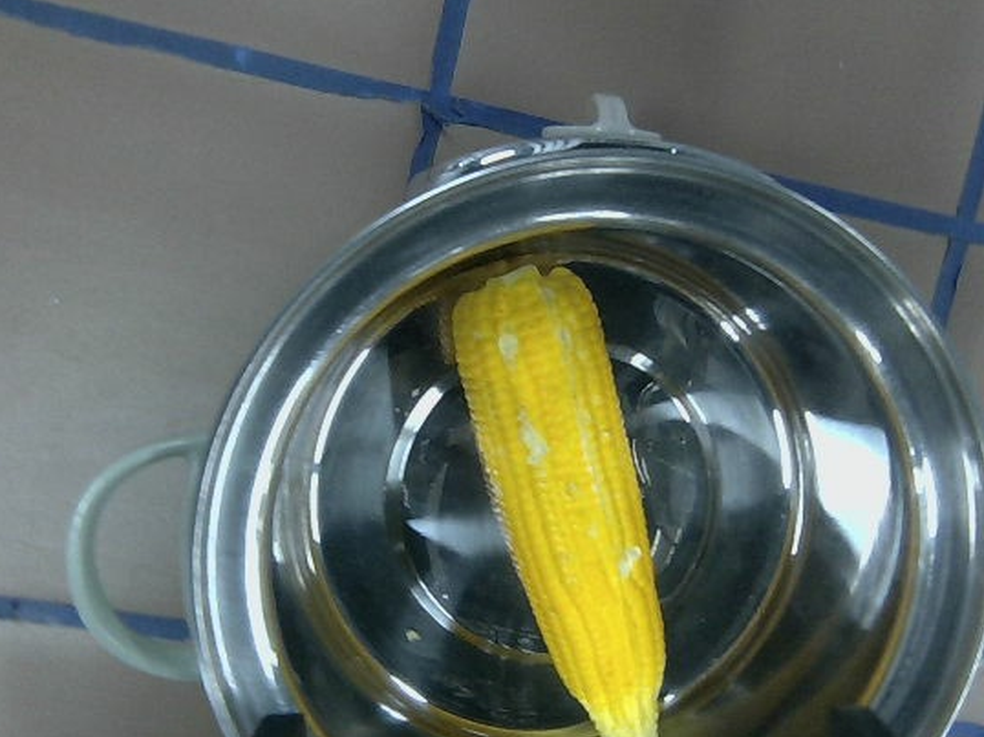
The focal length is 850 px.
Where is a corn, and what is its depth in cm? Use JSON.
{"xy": [527, 331], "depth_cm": 27.5}
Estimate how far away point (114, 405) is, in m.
0.35
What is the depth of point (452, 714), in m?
0.33
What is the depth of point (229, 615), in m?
0.24
